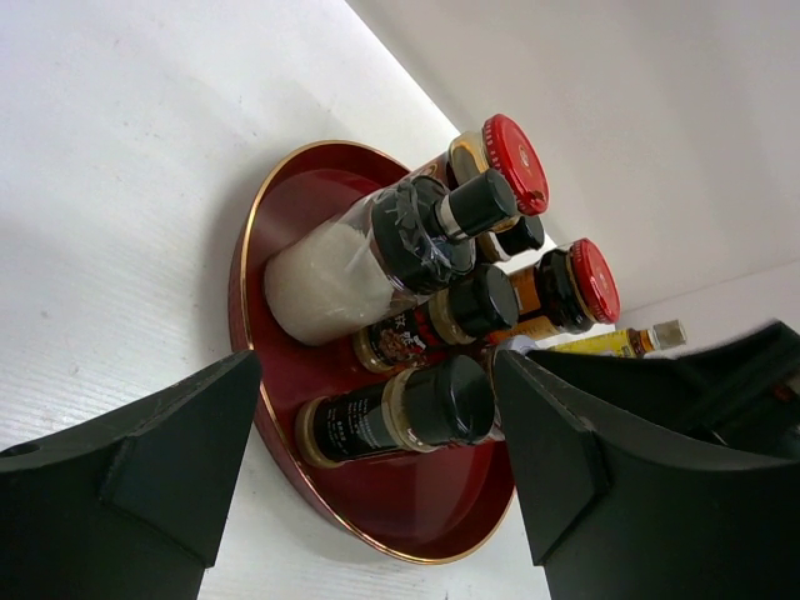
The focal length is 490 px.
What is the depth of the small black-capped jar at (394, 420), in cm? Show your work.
Real size ≈ 3.4 cm
Opposite edges: (388, 381), (400, 453)
Apparent size = √((400 - 388)² + (453 - 381)²) = 73 px
Depth = focal length · real size / apparent size = 490 · 3.4 / 73 = 22.8 cm
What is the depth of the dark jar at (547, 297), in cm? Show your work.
Real size ≈ 5.4 cm
Opposite edges: (536, 262), (558, 333)
Apparent size = √((558 - 536)² + (333 - 262)²) = 74 px
Depth = focal length · real size / apparent size = 490 · 5.4 / 74 = 35.8 cm
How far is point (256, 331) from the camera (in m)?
0.269
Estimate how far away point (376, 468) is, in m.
0.306
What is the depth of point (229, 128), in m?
0.309
